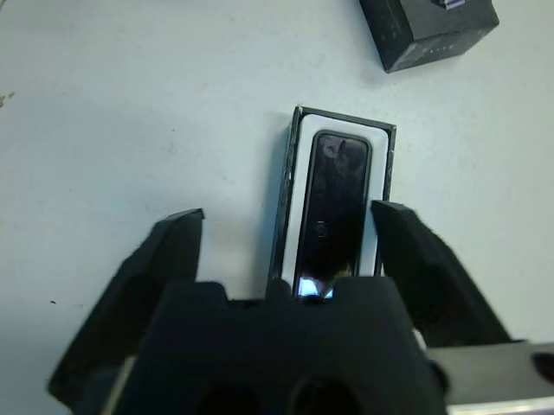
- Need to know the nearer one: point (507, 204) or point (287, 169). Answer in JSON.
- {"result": "point (287, 169)"}
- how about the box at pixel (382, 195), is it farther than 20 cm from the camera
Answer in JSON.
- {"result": false}
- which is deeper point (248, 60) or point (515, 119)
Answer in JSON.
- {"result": "point (515, 119)"}
